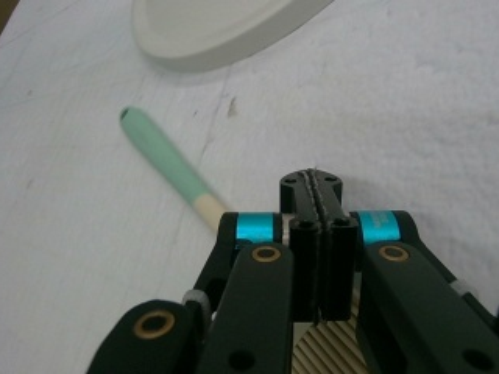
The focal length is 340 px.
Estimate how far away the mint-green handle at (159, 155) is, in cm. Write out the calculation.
Real size ≈ 1.5 cm
Endpoints: (151, 164), (172, 145)
Size in pixels = √((172 - 151)² + (164 - 145)²) = 28 px
Distance from the camera = focal length × real size / size in pixels = 340 × 1.5 / 28 = 18.2 cm
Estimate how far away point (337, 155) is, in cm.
11.6
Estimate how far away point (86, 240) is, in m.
0.184
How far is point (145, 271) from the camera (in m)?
0.148
